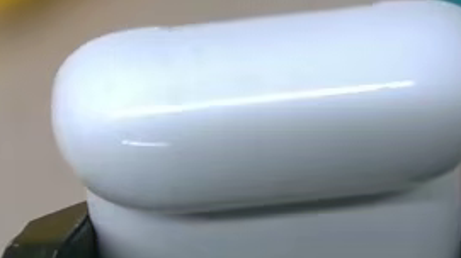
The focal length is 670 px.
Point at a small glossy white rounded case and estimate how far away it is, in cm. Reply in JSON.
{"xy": [267, 162], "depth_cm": 7.5}
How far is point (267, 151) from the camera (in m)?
0.075
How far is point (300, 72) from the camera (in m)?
0.075
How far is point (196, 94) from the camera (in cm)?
7.5
